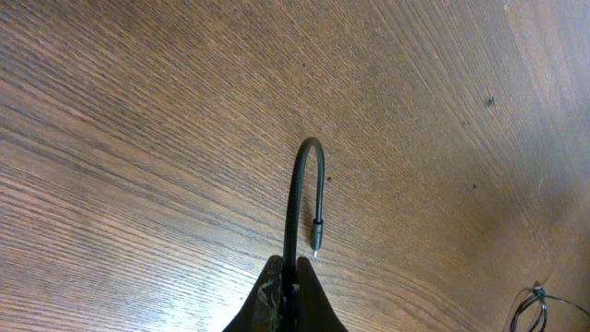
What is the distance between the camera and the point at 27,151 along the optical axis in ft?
0.38

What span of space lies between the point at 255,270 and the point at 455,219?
20.9 cm

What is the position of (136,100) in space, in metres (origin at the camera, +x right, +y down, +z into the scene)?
(-0.070, -0.029, 0.131)

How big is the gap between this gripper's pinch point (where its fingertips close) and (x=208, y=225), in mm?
80

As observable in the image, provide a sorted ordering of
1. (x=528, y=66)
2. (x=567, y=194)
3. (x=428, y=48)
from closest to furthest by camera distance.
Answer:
(x=428, y=48)
(x=528, y=66)
(x=567, y=194)

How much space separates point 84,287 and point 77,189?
47 mm

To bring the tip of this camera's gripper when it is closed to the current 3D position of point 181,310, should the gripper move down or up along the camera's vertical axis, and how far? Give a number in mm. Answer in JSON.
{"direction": "down", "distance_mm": 45}

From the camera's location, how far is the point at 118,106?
0.13 meters

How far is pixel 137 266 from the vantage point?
0.15 m

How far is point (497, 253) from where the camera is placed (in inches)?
14.00

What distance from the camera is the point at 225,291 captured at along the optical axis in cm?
17.5

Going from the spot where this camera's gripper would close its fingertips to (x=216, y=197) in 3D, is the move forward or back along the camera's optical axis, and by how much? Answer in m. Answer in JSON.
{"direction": "forward", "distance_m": 0.064}

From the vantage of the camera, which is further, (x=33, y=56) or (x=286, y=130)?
(x=286, y=130)

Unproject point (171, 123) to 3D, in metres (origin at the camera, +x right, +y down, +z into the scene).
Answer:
(-0.058, -0.020, 0.140)

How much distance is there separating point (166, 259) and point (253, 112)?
3.49 inches

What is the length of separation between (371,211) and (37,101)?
200mm

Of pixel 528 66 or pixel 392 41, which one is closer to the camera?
pixel 392 41

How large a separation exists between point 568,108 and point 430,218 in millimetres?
267

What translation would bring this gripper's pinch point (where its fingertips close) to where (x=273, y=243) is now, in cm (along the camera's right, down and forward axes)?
(-1.3, 1.3, 9.0)

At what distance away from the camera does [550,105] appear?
0.34 meters

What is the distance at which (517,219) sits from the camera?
0.36 metres

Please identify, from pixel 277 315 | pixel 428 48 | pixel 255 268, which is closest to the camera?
pixel 277 315

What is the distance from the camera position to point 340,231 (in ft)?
0.70

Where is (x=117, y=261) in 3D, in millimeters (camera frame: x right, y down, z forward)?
(-85, 45, 141)

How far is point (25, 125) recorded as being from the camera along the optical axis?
11.4cm

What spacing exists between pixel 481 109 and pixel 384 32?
140 mm

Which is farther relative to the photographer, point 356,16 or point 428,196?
point 428,196
